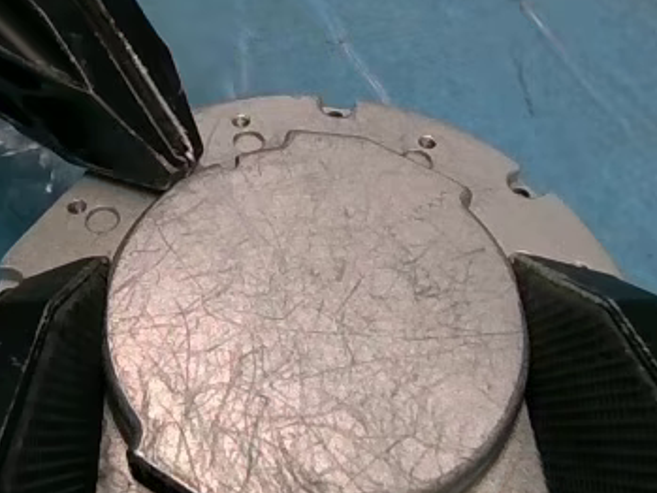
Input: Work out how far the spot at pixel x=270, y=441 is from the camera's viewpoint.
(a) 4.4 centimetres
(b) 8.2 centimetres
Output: (b) 8.2 centimetres
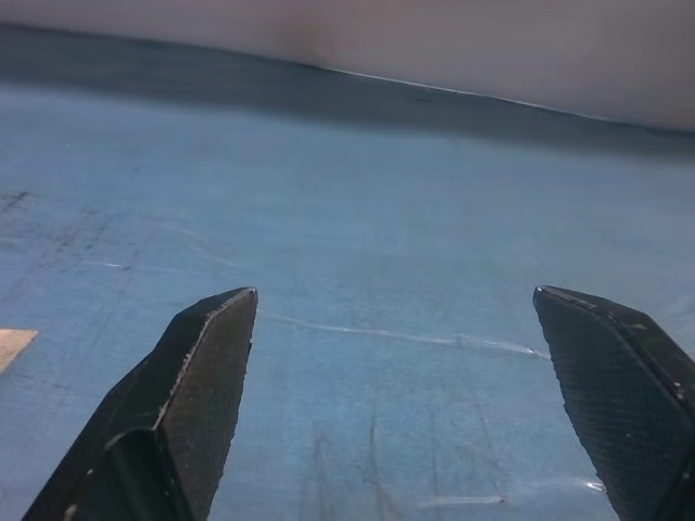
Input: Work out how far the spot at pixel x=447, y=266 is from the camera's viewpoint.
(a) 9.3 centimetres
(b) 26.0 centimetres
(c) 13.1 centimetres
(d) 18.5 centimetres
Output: (b) 26.0 centimetres
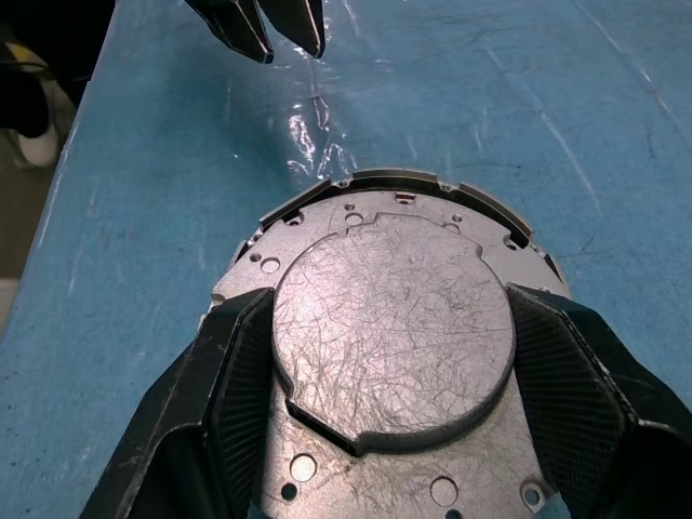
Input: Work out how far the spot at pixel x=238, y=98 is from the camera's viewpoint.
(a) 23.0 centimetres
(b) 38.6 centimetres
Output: (a) 23.0 centimetres
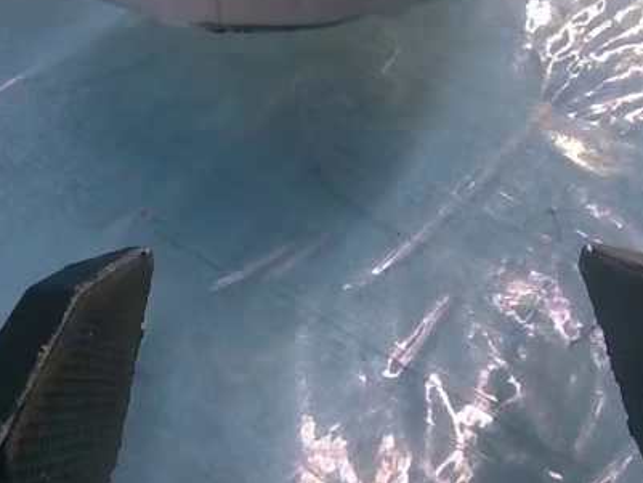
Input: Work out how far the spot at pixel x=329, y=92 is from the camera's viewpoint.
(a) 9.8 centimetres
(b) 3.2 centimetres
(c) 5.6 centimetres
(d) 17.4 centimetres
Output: (d) 17.4 centimetres
